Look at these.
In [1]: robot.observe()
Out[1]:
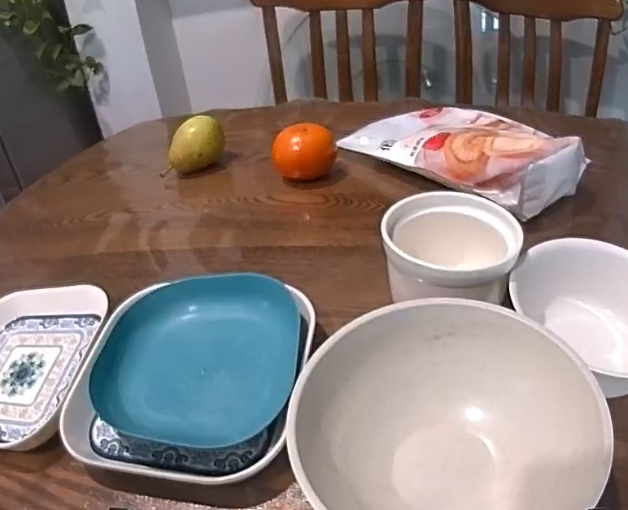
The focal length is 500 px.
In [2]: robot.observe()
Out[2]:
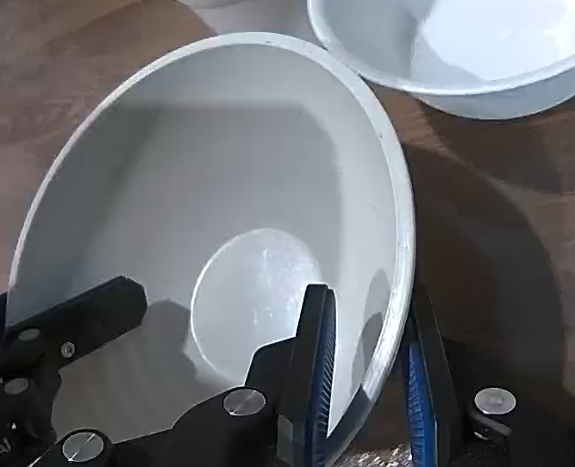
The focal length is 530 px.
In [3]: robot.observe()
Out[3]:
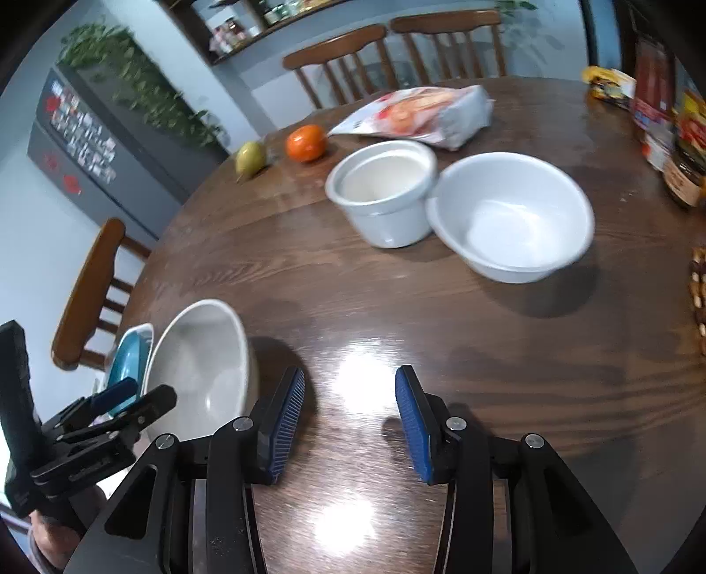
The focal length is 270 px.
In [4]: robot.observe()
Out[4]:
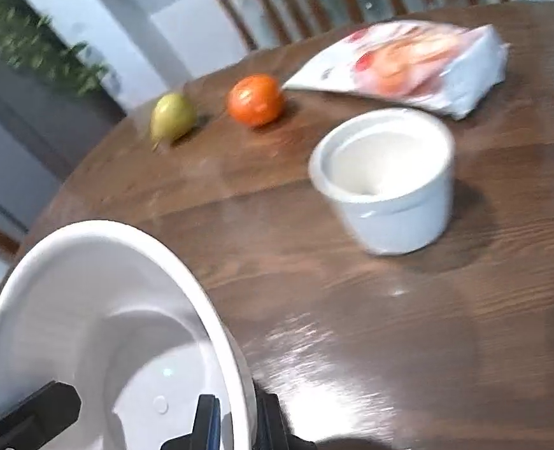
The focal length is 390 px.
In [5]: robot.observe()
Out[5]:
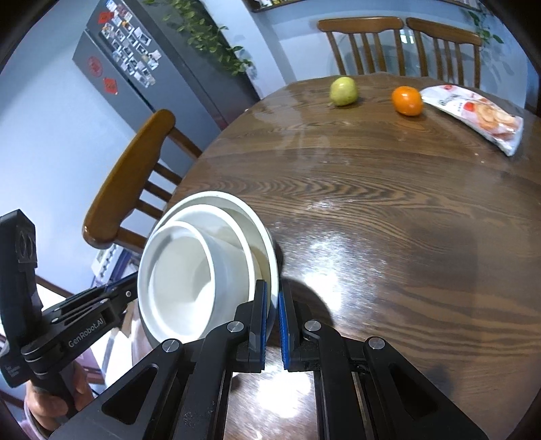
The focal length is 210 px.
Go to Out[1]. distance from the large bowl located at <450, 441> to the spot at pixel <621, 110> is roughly 56.5in
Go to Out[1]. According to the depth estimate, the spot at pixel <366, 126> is 21.5in from the camera.
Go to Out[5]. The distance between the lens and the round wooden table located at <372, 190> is 9.2in.
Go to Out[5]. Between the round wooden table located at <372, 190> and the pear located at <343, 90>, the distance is 8.8in.
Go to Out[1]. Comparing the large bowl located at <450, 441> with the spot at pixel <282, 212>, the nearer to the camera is the large bowl located at <450, 441>.
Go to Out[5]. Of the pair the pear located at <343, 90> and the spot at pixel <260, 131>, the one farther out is the spot at pixel <260, 131>.
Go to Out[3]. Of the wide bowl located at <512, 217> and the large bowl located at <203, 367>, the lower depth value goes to the wide bowl.
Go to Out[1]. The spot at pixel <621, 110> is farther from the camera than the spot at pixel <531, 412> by 41.0in.
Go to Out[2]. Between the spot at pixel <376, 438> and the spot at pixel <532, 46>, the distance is 5.5in.
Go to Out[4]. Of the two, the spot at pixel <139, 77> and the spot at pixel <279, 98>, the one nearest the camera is the spot at pixel <279, 98>.
